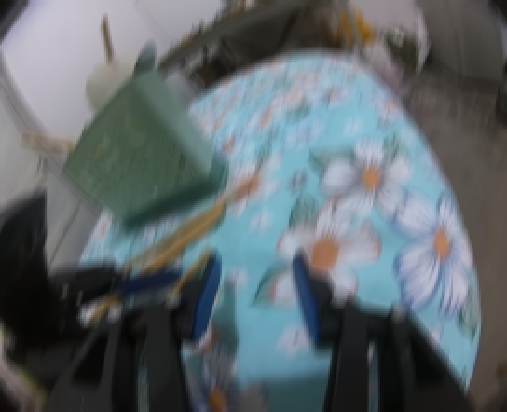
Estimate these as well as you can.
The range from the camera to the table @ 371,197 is 12 cm.
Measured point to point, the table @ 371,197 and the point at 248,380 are 13 cm apart.
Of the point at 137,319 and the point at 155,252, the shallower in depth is the point at 137,319.
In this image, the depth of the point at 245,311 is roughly 11 cm.
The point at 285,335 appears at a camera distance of 9 cm.
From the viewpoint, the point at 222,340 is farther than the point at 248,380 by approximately 2 cm.
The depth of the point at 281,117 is 23 cm.
